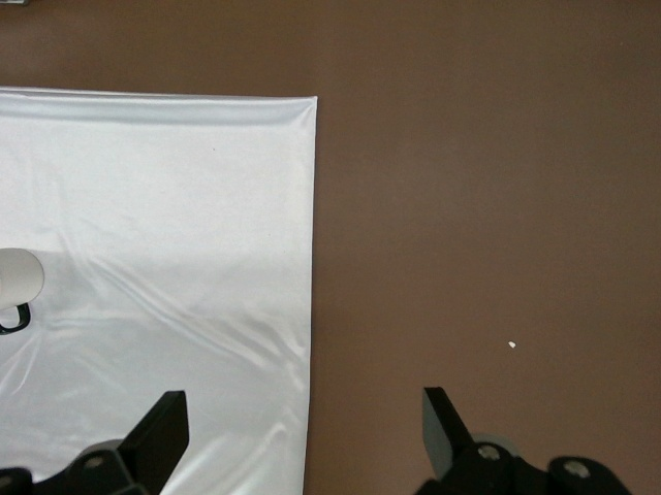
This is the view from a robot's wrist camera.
the cloth seen at (x=155, y=206) range from camera:
59.9 cm
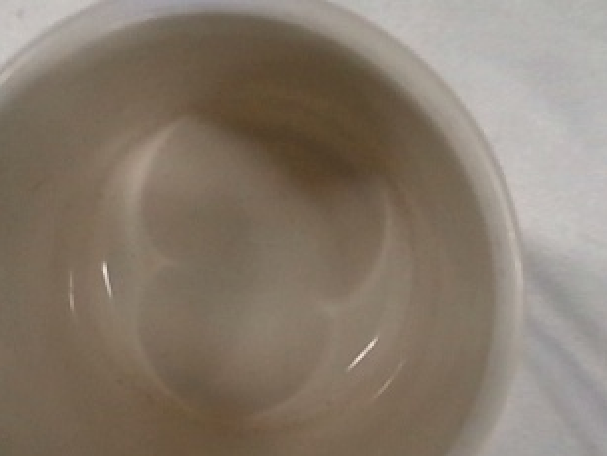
the mug seen at (x=219, y=283) range from camera:
17.7 cm
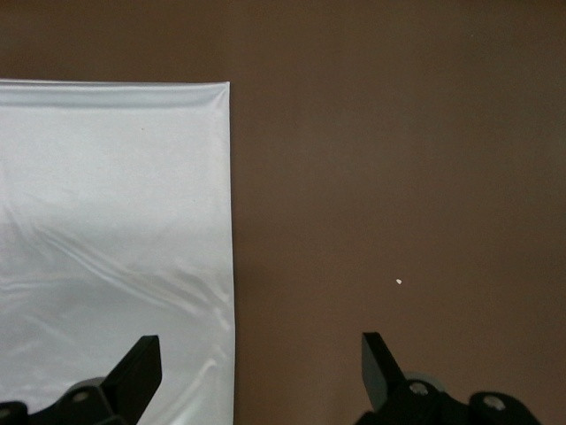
the bare table seen at (x=398, y=177) range from camera:
57.3 cm
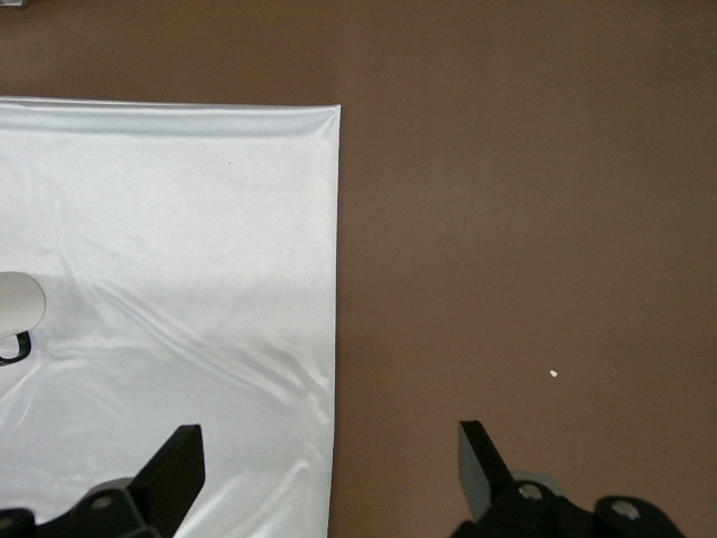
the mug seen at (x=17, y=300) range from camera:
56.6 cm
